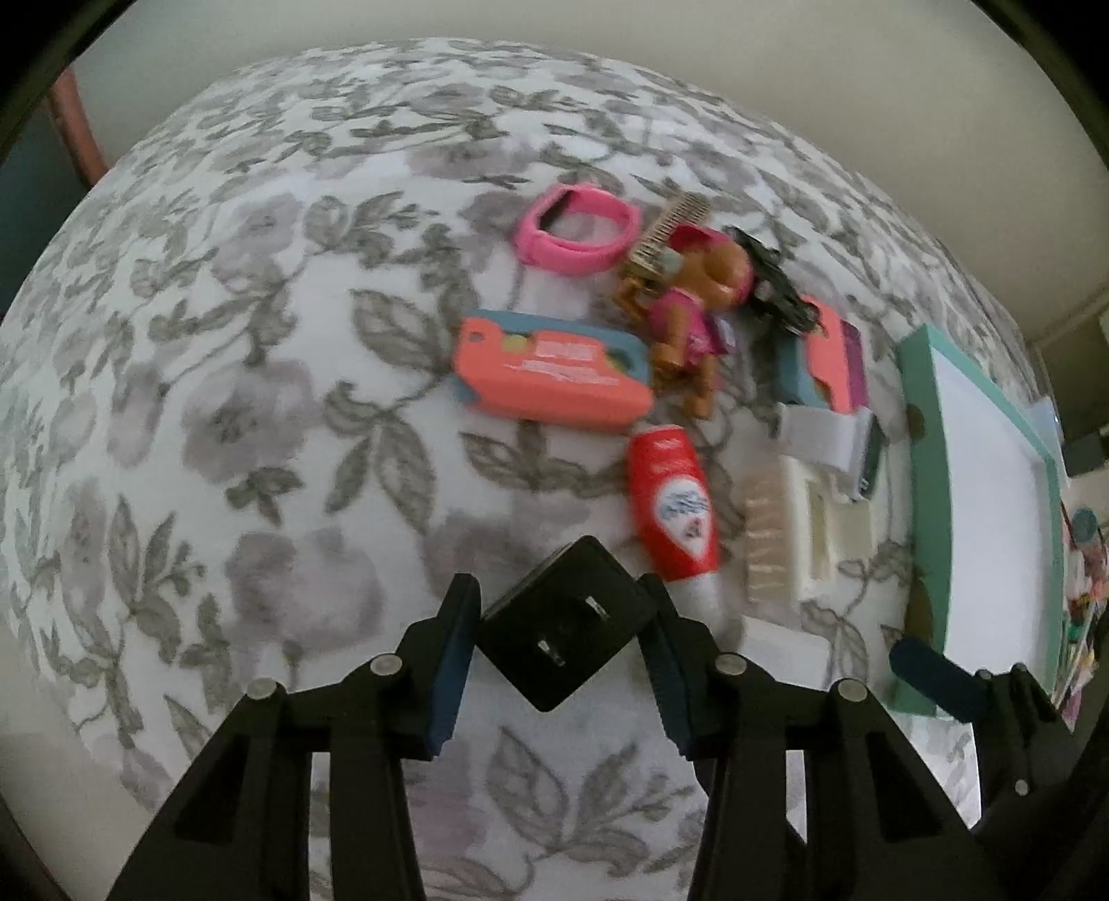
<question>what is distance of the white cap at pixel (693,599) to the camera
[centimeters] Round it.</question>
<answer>It's 14 cm away.</answer>
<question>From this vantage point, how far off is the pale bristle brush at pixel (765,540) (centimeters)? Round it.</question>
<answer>The pale bristle brush at pixel (765,540) sits about 14 cm away.</answer>
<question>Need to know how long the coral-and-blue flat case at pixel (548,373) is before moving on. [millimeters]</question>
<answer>Maybe 70 mm.</answer>
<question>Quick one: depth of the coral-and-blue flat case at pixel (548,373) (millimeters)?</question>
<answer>That's 142 mm.</answer>
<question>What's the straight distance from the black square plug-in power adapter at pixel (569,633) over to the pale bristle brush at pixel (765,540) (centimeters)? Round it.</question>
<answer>Roughly 9 cm.</answer>
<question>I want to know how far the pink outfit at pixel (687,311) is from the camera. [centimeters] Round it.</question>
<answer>Looks like 15 cm.</answer>
